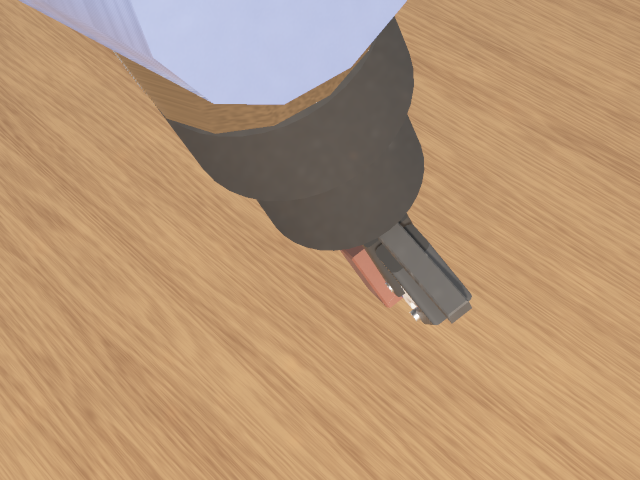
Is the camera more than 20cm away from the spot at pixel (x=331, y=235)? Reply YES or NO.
YES.

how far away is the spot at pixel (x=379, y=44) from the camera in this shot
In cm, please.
About 31.7cm.

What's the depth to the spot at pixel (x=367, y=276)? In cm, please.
About 43.3cm.

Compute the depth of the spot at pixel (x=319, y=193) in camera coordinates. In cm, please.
About 34.0cm.

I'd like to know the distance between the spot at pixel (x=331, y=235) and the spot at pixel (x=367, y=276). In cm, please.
About 6.1cm.

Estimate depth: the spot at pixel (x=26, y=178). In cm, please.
About 74.4cm.

